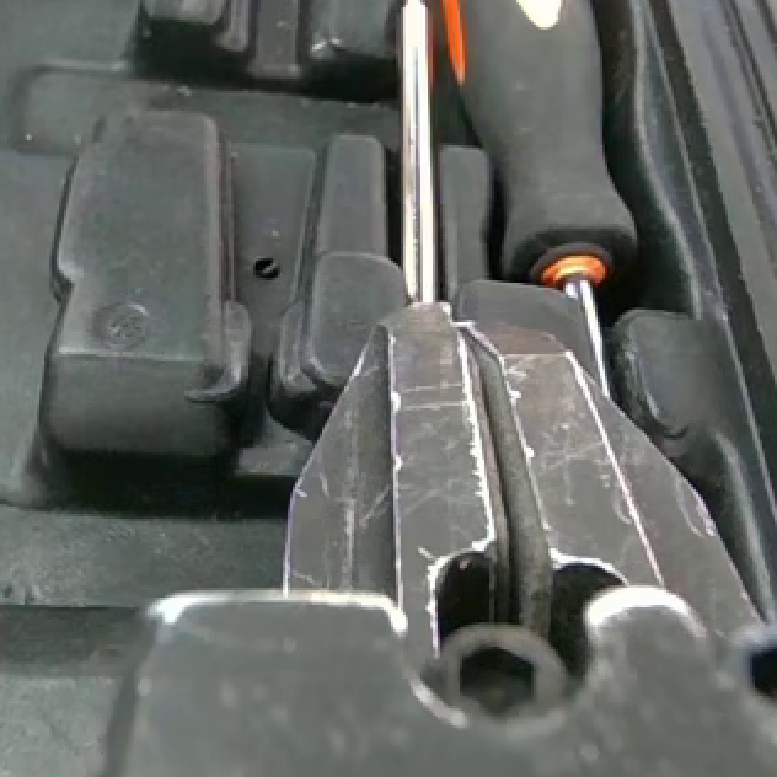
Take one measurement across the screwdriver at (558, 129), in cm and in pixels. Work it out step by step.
Physical span ≈ 1.8 cm
Edge pixels: (483, 144), (601, 122)
Apparent span = √((601 - 483)² + (144 - 122)²) = 120 px
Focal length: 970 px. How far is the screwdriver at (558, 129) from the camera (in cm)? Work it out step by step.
Depth = focal length · physical span / apparent span = 970 · 1.8 / 120 = 14.6 cm
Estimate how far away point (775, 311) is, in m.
0.124
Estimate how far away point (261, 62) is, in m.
0.162
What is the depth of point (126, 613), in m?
0.101
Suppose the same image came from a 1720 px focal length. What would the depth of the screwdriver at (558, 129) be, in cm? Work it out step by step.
Depth = focal length · physical span / apparent span = 1720 · 1.8 / 120 = 25.8 cm
